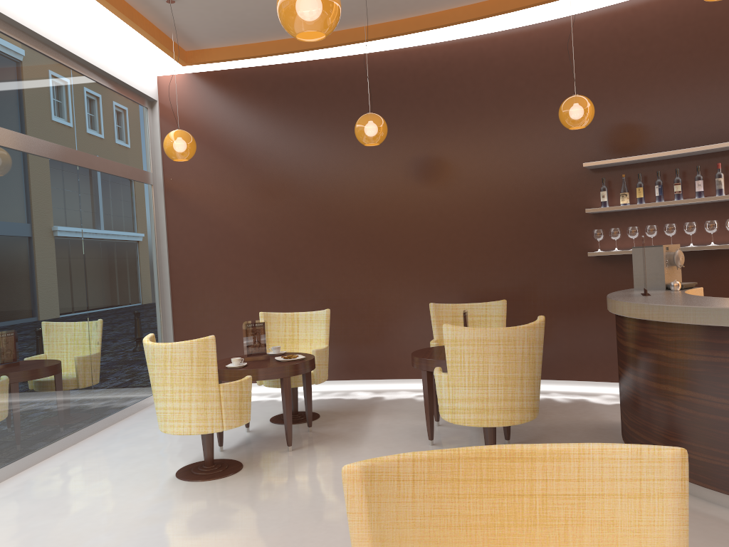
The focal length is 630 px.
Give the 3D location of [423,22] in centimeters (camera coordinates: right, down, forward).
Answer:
(62, -263, 663)

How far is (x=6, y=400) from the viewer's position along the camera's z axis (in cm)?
473

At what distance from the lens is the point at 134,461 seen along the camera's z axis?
4.92 meters

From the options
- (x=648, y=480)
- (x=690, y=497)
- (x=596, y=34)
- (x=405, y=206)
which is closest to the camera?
(x=648, y=480)

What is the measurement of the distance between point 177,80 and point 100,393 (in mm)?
3738

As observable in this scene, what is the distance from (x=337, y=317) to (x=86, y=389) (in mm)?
2741

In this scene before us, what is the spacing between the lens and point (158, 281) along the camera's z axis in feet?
24.3

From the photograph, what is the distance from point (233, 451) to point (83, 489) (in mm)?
1124

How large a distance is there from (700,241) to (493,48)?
286 cm

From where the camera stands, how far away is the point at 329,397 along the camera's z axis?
690cm

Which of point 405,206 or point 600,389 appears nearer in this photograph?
point 600,389

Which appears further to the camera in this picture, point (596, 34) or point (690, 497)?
point (596, 34)

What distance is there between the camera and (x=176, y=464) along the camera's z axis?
15.7ft

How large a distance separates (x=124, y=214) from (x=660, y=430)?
17.8 feet

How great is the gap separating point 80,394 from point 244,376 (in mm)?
1864

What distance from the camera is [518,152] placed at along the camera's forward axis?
665 centimetres

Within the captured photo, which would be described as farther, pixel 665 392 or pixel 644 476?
pixel 665 392

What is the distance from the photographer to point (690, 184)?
580cm

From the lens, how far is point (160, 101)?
24.6 ft

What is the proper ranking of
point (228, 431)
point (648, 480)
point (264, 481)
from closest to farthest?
point (648, 480)
point (264, 481)
point (228, 431)

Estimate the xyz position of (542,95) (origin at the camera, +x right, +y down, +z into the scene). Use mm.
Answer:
(1841, -1834, 6517)

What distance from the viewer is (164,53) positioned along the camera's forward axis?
6.97 m

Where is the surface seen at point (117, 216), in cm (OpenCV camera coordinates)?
(-256, -60, 656)
